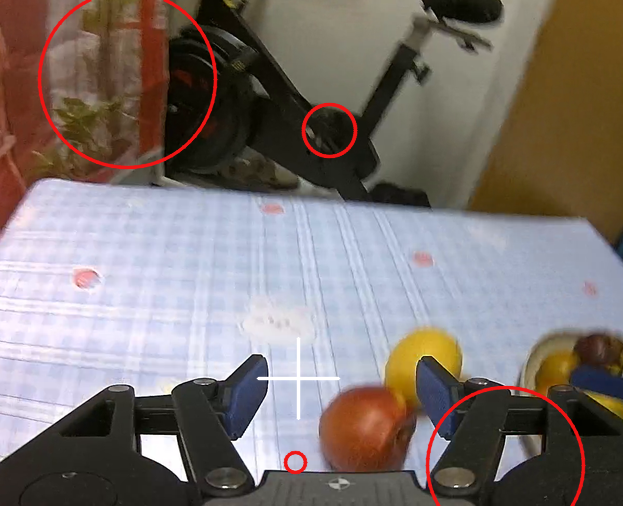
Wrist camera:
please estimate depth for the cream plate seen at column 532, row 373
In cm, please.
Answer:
29.0 centimetres
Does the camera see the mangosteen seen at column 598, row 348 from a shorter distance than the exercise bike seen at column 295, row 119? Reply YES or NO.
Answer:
YES
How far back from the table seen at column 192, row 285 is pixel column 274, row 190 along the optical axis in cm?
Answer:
98.7 centimetres
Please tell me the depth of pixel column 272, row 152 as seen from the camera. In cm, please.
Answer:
114.1 centimetres
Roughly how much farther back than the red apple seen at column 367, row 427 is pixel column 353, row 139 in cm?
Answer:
82.3 centimetres
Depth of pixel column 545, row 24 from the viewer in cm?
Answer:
44.8 centimetres
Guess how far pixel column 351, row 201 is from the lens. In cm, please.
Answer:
113.7 centimetres
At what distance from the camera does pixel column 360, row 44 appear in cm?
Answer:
111.2 centimetres
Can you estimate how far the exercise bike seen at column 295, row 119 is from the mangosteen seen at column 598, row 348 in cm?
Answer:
82.5 centimetres
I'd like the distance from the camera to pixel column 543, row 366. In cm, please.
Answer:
27.9 centimetres
